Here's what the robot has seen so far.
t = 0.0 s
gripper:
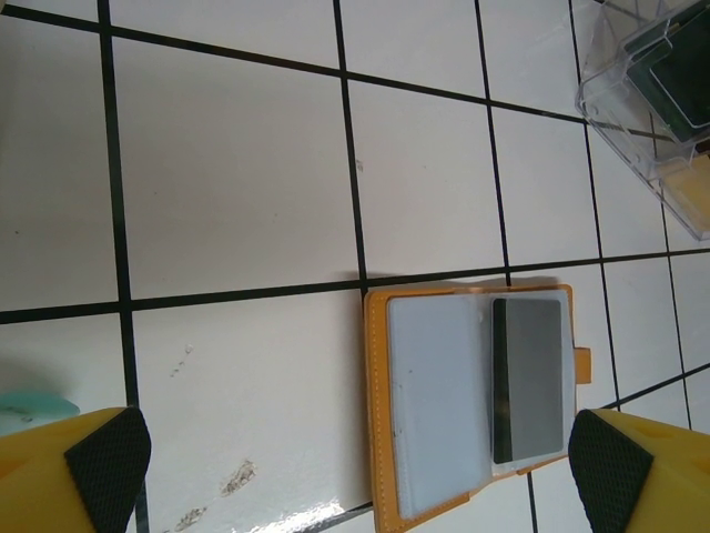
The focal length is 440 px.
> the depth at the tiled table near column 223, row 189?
~17.4 cm.
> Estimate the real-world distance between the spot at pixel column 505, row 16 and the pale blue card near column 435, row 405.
~24.1 cm.
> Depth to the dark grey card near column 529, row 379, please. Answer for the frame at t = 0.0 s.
~23.8 cm.
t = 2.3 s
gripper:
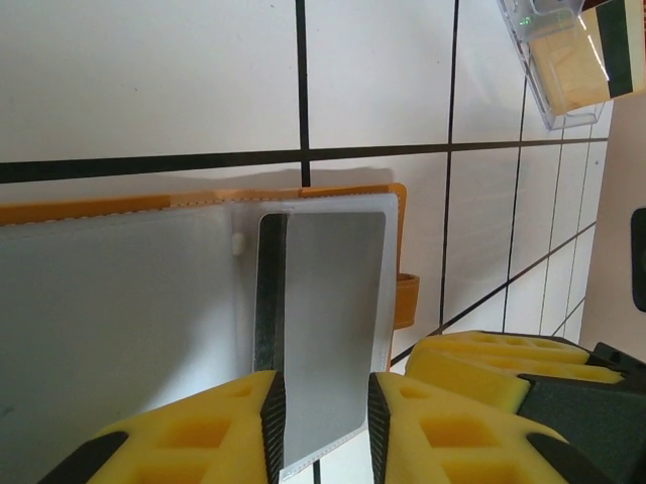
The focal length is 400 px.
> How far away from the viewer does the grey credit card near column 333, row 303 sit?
~13.3 cm.
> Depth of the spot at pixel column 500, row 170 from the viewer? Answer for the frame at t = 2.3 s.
~25.0 cm.
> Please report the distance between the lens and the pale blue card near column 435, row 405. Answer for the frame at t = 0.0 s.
~20.6 cm.
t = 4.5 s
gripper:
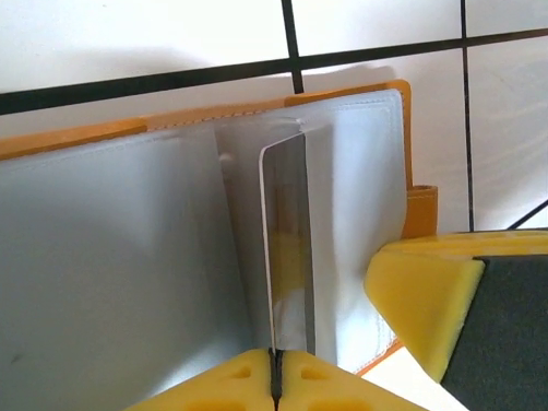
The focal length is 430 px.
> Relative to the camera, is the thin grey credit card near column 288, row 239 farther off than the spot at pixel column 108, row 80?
Yes.
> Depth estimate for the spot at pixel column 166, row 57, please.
~10.3 cm.
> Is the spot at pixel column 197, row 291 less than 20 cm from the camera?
Yes.
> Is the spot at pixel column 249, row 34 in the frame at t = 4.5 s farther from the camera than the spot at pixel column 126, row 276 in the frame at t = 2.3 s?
Yes.
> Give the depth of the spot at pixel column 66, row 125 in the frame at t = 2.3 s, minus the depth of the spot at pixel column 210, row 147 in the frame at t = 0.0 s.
-9.0 cm.
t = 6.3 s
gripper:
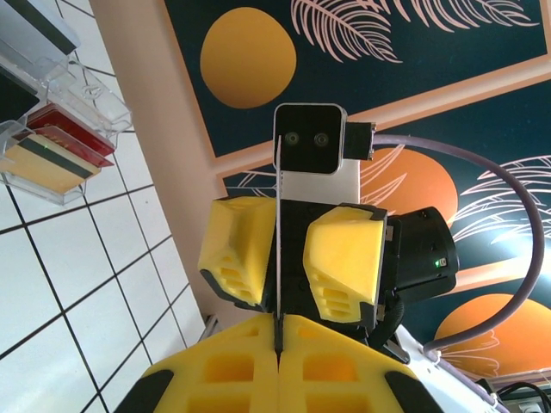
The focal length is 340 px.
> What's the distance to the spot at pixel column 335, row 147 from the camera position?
~20.3 cm.
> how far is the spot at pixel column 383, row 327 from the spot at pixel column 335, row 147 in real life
~16.3 cm.
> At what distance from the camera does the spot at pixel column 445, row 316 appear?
~69.0 cm.
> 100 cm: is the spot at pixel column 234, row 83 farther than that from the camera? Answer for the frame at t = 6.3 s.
No.
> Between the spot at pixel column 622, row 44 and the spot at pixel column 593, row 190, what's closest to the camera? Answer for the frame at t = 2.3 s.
The spot at pixel column 622, row 44.
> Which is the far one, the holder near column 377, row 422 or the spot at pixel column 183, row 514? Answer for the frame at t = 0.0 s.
The holder near column 377, row 422.
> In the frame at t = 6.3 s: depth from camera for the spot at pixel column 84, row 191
~44.1 cm.
